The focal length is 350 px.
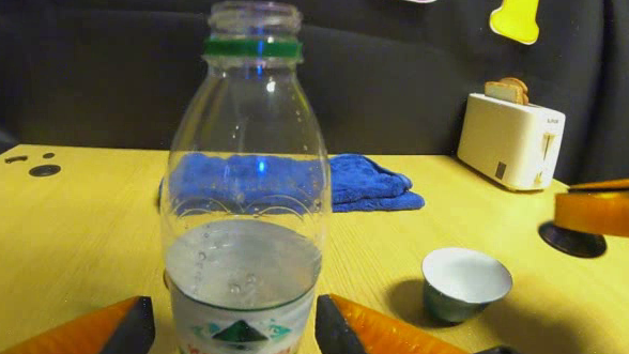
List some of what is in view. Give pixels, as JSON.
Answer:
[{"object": "water bottle", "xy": [245, 224]}]

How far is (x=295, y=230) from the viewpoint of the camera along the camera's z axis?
104 mm

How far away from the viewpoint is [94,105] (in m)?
0.431

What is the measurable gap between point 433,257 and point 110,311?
25.0cm

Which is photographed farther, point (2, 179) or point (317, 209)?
point (2, 179)

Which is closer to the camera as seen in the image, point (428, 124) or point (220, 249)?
point (220, 249)

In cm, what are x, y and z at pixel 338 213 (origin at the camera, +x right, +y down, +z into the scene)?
(3.0, 4.9, 40.6)

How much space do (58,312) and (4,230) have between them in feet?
0.509

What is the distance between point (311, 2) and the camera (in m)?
0.444

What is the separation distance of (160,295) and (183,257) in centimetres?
16.9

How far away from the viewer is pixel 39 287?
197 millimetres

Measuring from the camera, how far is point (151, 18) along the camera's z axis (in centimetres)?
38.6

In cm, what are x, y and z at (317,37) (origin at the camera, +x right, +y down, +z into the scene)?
(1.3, -23.5, 47.5)

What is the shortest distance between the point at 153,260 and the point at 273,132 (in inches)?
9.51

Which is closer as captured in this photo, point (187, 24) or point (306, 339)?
point (306, 339)

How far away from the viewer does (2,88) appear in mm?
350

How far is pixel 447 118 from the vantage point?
639 mm

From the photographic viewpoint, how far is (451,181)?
0.543 metres
